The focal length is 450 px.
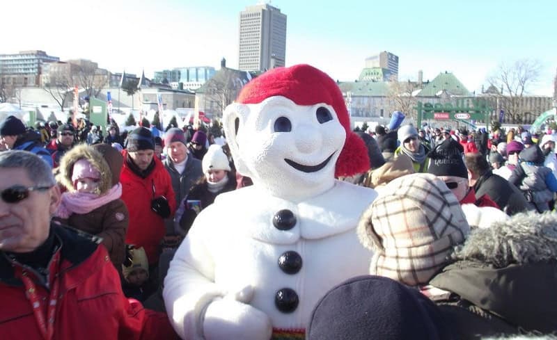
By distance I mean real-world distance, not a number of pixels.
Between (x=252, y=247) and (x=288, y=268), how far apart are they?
20cm

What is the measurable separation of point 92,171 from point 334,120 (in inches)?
64.7

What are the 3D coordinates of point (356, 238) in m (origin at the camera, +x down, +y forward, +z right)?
(0.32, 2.11, 0.36)

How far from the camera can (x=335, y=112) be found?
243cm

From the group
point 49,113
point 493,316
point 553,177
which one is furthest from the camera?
point 49,113

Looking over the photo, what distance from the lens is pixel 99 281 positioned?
1.77 meters

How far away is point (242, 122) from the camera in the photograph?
7.57 ft

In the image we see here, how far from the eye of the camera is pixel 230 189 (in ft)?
13.1

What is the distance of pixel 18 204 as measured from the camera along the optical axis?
161 cm

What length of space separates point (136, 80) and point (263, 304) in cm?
7599

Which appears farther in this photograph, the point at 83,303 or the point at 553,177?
the point at 553,177

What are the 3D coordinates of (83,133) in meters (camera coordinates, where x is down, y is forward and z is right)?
(-1.14, 14.02, -6.03)

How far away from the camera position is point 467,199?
296 cm

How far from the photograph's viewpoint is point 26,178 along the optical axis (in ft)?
5.37

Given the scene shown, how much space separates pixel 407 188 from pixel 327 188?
39.8 inches

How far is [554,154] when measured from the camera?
8.35 metres

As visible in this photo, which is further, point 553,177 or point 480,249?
point 553,177

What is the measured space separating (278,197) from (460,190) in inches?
51.4

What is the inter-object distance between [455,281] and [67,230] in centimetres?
152

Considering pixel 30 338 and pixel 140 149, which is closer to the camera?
pixel 30 338

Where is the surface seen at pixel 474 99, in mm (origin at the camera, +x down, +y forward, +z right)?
(-8736, 55812, 24109)

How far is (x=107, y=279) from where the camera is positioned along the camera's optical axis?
71.1 inches

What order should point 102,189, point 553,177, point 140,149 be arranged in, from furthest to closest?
point 553,177, point 140,149, point 102,189
